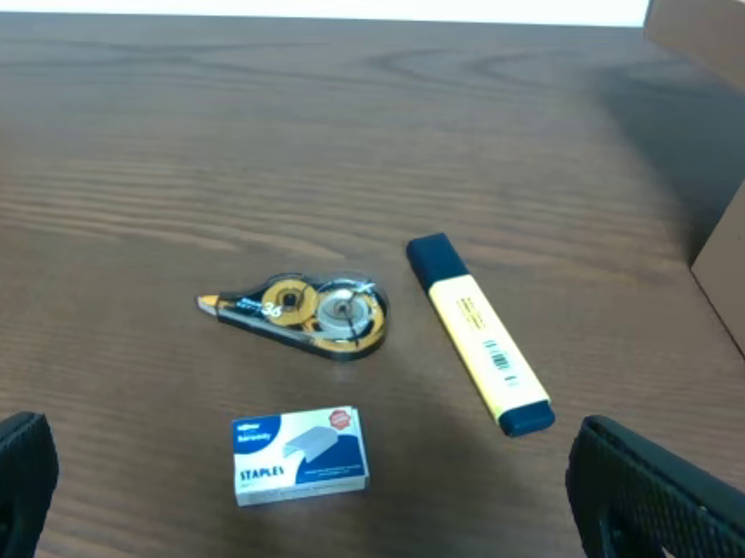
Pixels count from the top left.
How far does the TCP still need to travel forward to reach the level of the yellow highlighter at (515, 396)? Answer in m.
0.117 m.

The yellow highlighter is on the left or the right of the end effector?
Right.

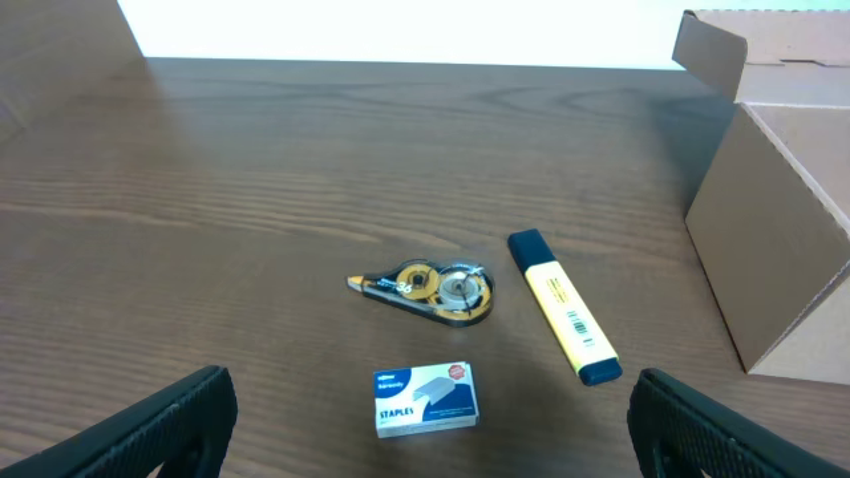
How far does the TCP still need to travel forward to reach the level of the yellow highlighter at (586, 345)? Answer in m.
0.121 m.

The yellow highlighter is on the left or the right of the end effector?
Right.

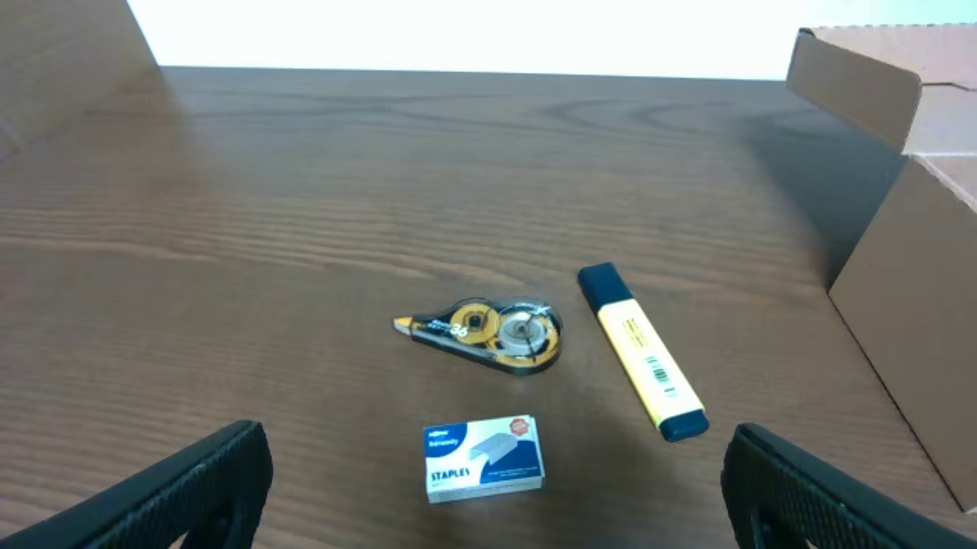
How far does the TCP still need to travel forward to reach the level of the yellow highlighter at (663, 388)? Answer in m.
0.127 m.

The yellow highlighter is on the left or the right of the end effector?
Right.

